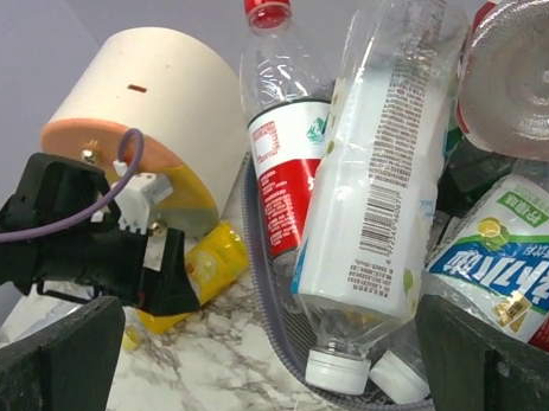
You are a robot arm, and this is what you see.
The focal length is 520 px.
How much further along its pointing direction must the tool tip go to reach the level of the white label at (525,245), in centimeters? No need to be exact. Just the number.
7
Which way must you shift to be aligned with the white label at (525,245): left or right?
right
